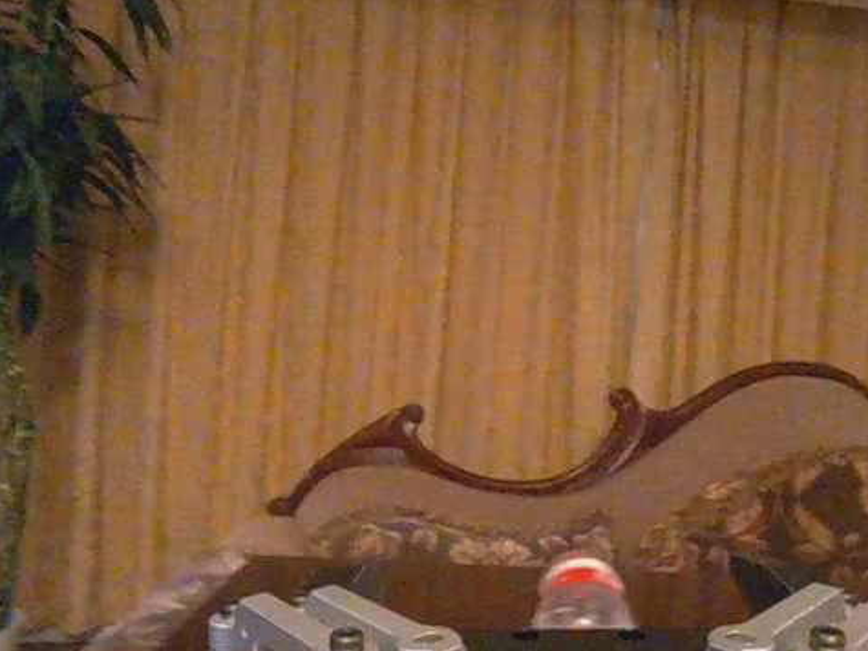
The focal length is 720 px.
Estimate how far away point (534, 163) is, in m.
2.387
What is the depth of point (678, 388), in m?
2.462
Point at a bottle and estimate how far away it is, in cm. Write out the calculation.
Location: (580, 595)
Opposite edges: (538, 590), (625, 590)
Apparent size = 625 − 538 = 87 px
True size ≈ 6.0 cm
Depth = focal length × true size ÷ apparent size = 720 × 6.0 ÷ 87 = 49.7 cm
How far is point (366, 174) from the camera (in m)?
2.323
